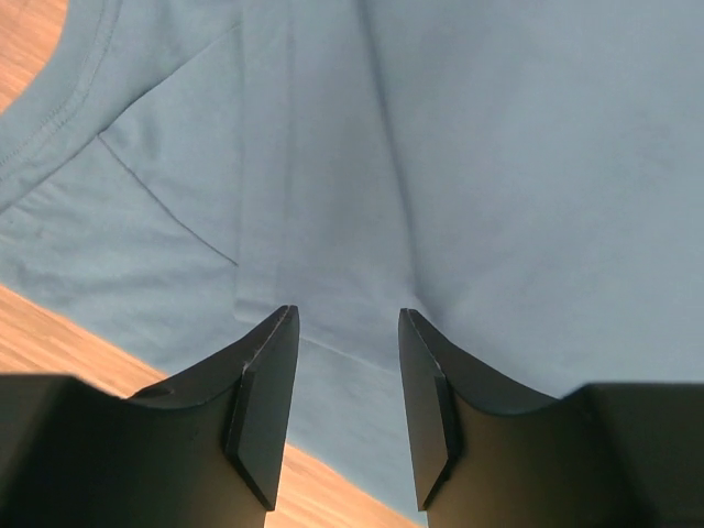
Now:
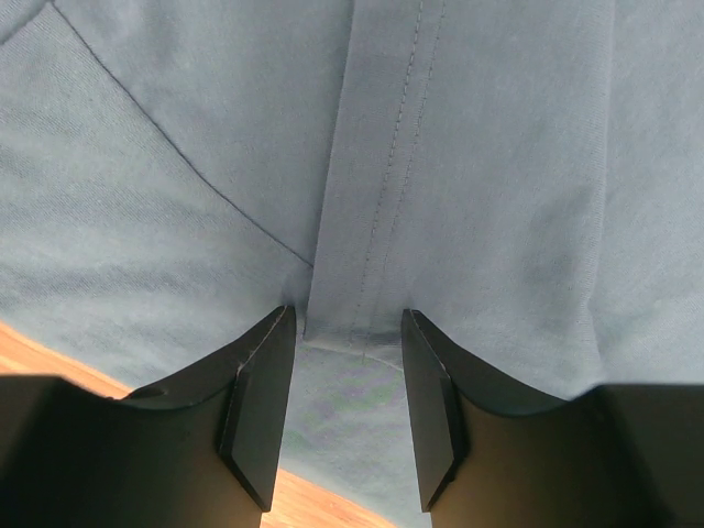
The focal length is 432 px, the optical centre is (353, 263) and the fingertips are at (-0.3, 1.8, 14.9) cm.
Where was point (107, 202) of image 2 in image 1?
[124, 235]
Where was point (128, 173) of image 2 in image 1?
[134, 218]
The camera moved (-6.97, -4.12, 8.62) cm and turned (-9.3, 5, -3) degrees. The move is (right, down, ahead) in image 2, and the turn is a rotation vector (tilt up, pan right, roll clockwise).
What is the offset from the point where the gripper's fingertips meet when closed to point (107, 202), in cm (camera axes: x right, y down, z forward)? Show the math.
Same point in image 1: (124, 235)
Lens distortion: small
With the camera's turn undone = (124, 235) rotated by (9.3, -5, 3) degrees = (70, 146)
Shift in y = 146 − 202 = -56 px
Pixels from centre = 146 − 263 = -117 px
Depth = (focal length × move down − pixels from centre × move ahead) ÷ shift = (432 × (-4.12) − (-117) × 8.62) ÷ (-56) = (-1779.84 − (-1008.54)) ÷ (-56) = -771.3 ÷ (-56) = 13.8 cm
Right of the camera ≈ -8.0 cm
Down from the camera ≈ -2.0 cm
From the fingertips = (right, down, depth) − fingertips = (-8.0, -2.0, 13.8) − (-0.3, 1.8, 14.9) = (-7.7, -3.8, -1.1) cm
Between the fingers? no
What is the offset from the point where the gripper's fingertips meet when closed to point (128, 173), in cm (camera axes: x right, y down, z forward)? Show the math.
Same point in image 1: (134, 218)
Lens distortion: small
With the camera's turn undone = (134, 218) rotated by (9.3, -5, 3) degrees = (80, 127)
Shift in x = 80 − 128 = -48 px
Pixels from centre = 80 − 353 = -273 px
Depth = (focal length × move right − pixels from centre × move ahead) ÷ shift = (432 × (-6.97) − (-273) × 8.62) ÷ (-48) = (-3011.04 − (-2353.26)) ÷ (-48) = -657.78 ÷ (-48) = 13.7 cm
Right of the camera = (x − centre x) × depth ÷ focal length = (128 − 353) × 13.7 ÷ 432 = -7.1 cm
Down from the camera = (y − centre y) × depth ÷ focal length = (173 − 263) × 13.7 ÷ 432 = -2.9 cm
From the fingertips = (right, down, depth) − fingertips = (-7.1, -2.9, 13.7) − (-0.3, 1.8, 14.9) = (-6.8, -4.7, -1.2) cm
Between the fingers? no
